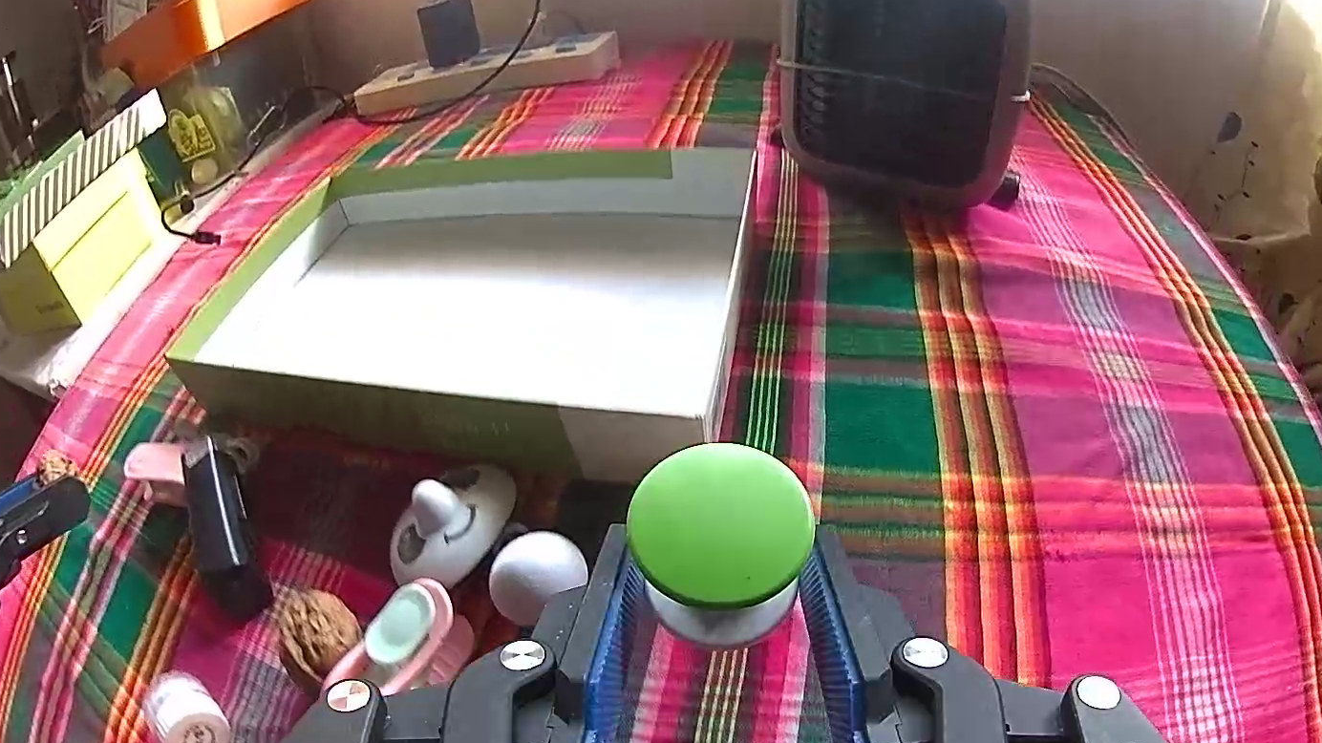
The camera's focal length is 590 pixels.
> A snug case is made for the dark heater seen at column 907, row 32 and another for the green-topped knob seen at column 721, row 520. Which case should the gripper reach for to store the green-topped knob seen at column 721, row 520, the bigger box or the smaller box?
the smaller box
> Which would a lidar pulse from the camera bounce back from later: the dark heater seen at column 907, row 32 or the green-topped knob seen at column 721, row 520?
the dark heater
> At the same range, which of the dark heater seen at column 907, row 32 or the green-topped knob seen at column 721, row 520 would return more points to a depth camera?
the dark heater
